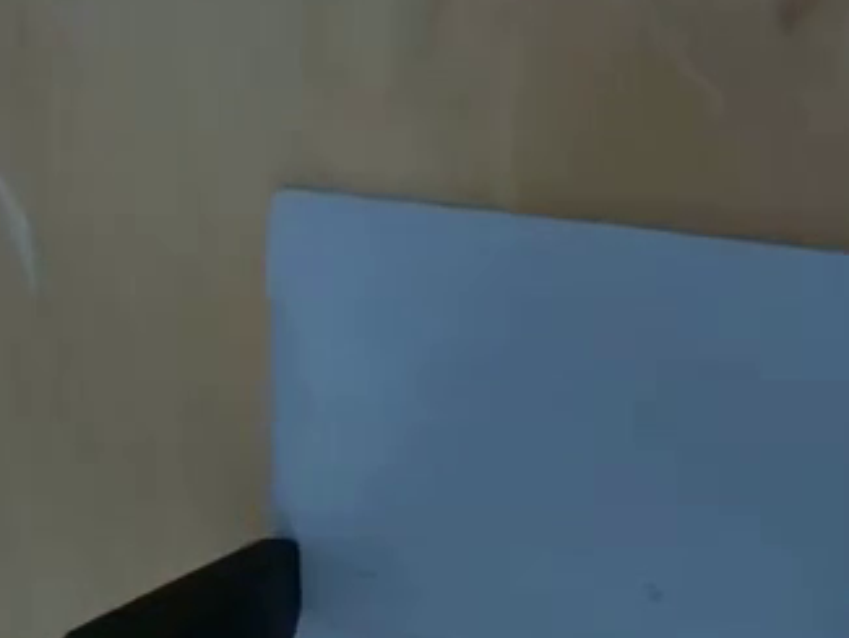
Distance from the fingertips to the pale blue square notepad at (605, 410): 29 millimeters.
